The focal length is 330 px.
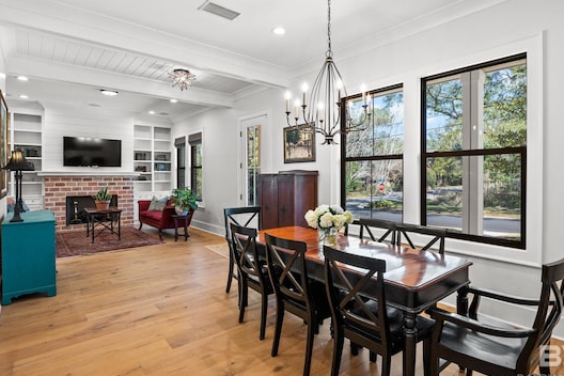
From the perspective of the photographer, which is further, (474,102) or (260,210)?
(260,210)

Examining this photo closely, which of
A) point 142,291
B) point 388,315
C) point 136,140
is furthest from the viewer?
point 136,140

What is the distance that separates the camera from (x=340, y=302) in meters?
2.04

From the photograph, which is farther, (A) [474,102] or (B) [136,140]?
(B) [136,140]

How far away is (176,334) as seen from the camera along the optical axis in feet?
9.20

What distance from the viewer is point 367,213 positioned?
4.13m

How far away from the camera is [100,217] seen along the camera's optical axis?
278 inches

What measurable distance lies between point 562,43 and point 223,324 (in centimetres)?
359

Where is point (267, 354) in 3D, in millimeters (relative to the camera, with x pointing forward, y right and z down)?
(2472, -102, 1218)

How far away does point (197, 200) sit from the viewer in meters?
8.12

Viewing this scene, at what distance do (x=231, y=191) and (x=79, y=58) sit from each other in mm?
3329

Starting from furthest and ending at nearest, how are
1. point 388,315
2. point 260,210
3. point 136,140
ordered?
1. point 136,140
2. point 260,210
3. point 388,315

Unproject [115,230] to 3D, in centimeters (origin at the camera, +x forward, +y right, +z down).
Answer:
(796, -387, 98)

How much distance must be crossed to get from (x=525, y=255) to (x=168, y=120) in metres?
8.77

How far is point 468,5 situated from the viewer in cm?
297

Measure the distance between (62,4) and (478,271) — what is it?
463cm

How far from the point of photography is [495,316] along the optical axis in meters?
2.92

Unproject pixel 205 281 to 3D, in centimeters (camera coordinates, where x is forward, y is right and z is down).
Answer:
(415, -93, 115)

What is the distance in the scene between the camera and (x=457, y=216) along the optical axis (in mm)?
3267

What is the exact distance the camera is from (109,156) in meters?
8.54

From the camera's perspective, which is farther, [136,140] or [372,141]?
[136,140]

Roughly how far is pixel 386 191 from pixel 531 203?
149 centimetres

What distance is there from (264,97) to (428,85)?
9.96ft
